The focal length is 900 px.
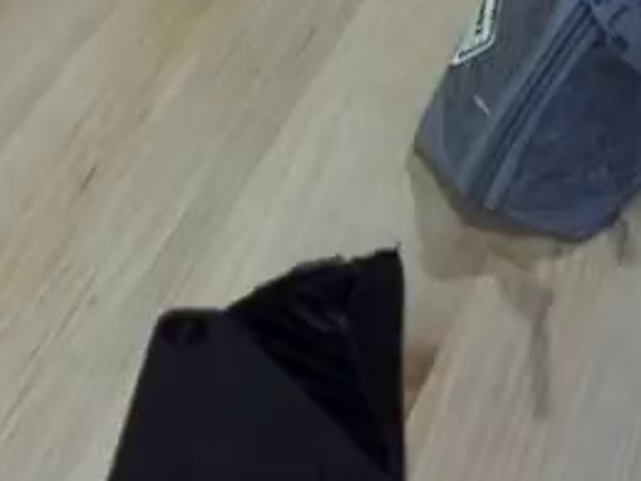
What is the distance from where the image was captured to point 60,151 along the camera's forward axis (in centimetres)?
34.9

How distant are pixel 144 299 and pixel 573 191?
0.499ft

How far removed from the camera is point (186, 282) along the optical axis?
12.66 inches

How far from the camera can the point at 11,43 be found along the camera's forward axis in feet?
1.224

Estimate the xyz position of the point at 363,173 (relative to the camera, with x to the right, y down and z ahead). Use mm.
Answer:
(17, -25, 336)

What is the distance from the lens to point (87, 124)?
35.3cm

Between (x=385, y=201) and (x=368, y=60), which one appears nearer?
(x=385, y=201)

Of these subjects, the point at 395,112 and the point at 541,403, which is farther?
the point at 395,112

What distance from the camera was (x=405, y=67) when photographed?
1.170 ft

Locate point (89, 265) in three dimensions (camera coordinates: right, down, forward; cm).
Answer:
(-8.0, 0.8, 32.7)

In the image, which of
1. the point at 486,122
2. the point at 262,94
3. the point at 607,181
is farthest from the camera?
the point at 262,94

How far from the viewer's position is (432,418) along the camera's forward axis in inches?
11.57

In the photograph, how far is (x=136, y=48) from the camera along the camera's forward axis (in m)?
0.368

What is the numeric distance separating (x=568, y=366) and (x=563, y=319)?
1.7cm

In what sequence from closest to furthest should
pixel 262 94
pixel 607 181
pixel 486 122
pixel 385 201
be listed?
pixel 486 122, pixel 607 181, pixel 385 201, pixel 262 94

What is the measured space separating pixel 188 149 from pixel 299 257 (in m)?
0.063

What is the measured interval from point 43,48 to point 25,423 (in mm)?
153

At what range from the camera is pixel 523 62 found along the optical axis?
0.263 m

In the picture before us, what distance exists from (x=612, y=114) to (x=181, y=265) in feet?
0.516

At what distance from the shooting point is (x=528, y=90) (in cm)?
26.2

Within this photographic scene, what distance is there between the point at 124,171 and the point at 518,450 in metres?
0.175

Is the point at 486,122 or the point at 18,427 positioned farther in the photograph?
the point at 18,427

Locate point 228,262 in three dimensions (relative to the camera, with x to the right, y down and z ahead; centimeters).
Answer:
(-3.2, 0.8, 32.4)
